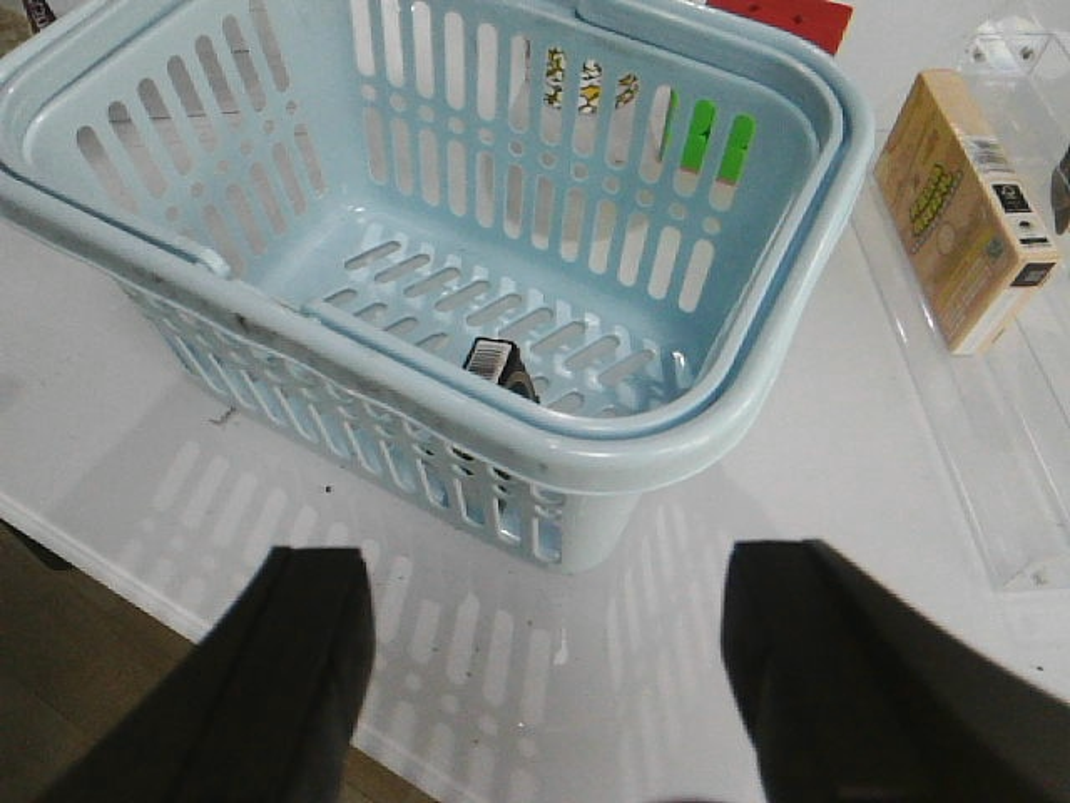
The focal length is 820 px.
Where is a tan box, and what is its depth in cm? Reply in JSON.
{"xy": [970, 208], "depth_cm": 45.8}
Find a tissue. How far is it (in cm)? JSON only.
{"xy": [504, 367], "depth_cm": 40.0}
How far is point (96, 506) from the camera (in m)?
0.424
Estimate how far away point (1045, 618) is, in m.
0.407
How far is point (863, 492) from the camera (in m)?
0.442
